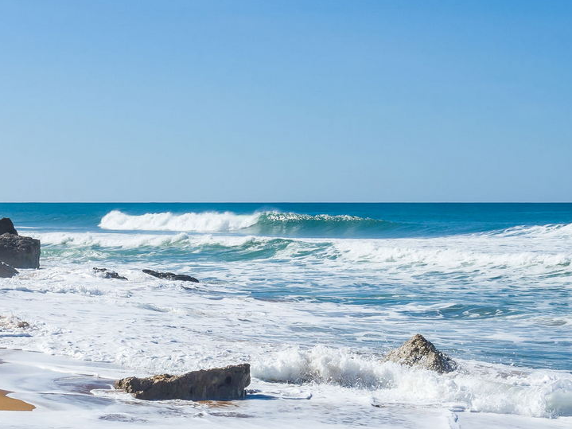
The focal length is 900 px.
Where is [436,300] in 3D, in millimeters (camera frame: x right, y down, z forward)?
(3251, 1901, 20120)

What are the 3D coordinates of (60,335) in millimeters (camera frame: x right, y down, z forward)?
(-3040, 1629, 11838)

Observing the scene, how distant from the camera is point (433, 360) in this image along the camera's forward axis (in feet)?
32.0

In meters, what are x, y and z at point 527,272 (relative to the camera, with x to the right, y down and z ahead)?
(7.23, 1.79, 28.10)

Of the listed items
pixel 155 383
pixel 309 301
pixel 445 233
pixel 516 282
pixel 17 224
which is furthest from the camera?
pixel 17 224

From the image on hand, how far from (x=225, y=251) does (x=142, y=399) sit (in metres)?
32.3

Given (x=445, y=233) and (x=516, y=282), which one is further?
(x=445, y=233)

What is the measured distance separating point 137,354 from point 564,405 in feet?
15.4

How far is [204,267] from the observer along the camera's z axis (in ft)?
105

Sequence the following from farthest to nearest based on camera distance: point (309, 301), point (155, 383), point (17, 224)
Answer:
point (17, 224) > point (309, 301) > point (155, 383)

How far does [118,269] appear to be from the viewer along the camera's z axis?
2601 cm

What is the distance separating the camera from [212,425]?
22.6 feet

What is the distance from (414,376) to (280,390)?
4.81ft

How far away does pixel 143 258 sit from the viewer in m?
38.0

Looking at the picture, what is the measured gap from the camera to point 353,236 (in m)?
52.5

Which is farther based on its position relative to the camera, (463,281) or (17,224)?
(17,224)

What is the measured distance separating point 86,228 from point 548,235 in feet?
122

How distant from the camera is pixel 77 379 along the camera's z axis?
8641 millimetres

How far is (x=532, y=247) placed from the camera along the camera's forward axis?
125 ft

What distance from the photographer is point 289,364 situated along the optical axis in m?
9.60

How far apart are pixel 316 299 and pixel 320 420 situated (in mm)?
12412

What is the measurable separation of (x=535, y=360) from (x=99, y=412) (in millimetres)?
6684

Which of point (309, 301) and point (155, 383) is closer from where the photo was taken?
point (155, 383)
